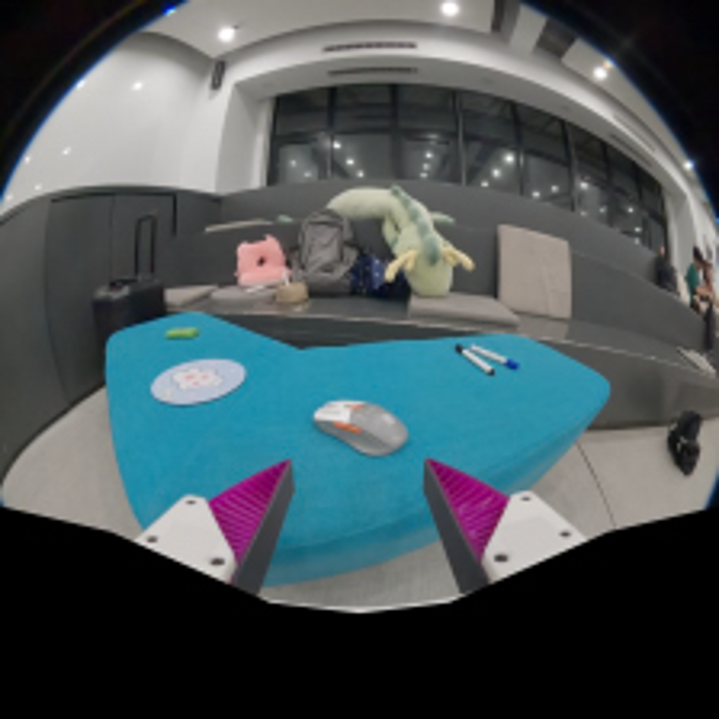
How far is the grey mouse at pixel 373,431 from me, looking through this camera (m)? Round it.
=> Around 0.33 m.
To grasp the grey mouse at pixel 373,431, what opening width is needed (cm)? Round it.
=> Roughly 6 cm.
